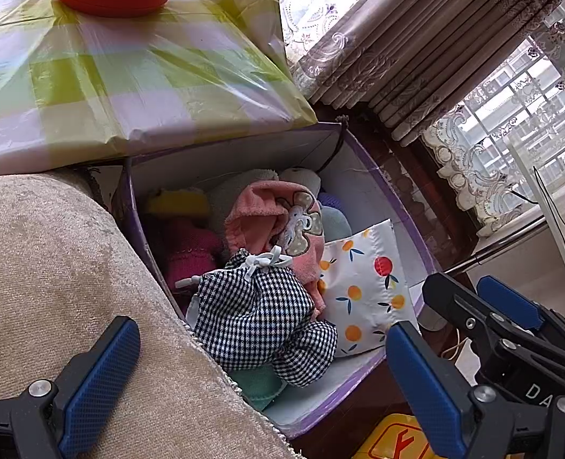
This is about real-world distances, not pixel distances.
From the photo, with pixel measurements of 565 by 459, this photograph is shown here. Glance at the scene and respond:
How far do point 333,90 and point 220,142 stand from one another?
1233 mm

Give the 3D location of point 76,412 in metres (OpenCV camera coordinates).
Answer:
(-0.049, 0.044, 0.059)

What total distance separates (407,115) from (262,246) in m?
1.64

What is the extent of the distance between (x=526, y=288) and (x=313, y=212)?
4.764ft

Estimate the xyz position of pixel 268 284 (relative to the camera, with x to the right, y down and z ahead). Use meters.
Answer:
(-0.011, 0.044, 0.260)

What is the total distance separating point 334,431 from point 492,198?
1.55 m

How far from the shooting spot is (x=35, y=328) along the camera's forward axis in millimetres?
81

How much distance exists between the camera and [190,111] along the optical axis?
245 millimetres

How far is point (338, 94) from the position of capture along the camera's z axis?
4.620 feet

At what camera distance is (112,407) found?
78 millimetres

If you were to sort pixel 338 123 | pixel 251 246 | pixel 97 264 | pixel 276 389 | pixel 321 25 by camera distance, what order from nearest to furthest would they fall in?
pixel 97 264, pixel 276 389, pixel 251 246, pixel 338 123, pixel 321 25

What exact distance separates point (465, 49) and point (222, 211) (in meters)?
1.62

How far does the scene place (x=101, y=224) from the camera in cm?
13.9

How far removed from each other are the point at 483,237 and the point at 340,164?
178.9 cm

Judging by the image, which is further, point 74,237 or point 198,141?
point 198,141

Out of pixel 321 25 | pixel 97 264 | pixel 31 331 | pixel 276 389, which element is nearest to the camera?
pixel 31 331

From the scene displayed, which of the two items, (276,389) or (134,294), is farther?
(276,389)

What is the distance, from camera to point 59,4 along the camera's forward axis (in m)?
0.22

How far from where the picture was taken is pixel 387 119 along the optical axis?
1.75m

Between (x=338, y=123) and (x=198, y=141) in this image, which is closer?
(x=198, y=141)

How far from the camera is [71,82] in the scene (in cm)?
19.3

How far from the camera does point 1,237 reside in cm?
9.3

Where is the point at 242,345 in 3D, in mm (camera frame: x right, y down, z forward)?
(-29, 88, 237)
